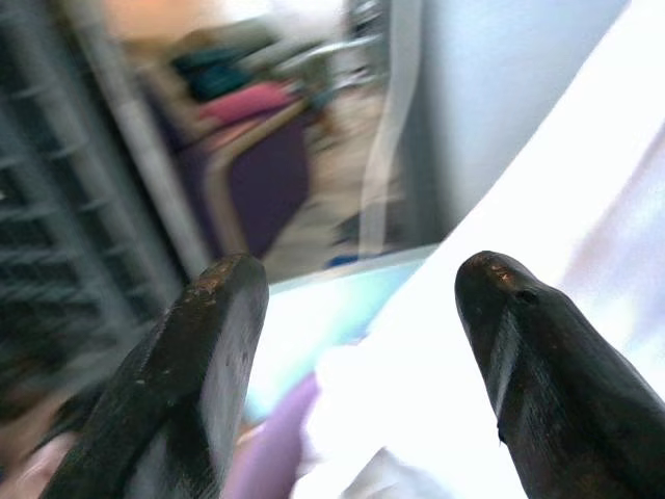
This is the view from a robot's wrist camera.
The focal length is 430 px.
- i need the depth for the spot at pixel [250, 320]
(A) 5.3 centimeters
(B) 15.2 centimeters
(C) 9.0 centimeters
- C
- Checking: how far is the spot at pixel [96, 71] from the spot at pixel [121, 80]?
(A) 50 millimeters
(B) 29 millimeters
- A
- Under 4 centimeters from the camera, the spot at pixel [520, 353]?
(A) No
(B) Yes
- A
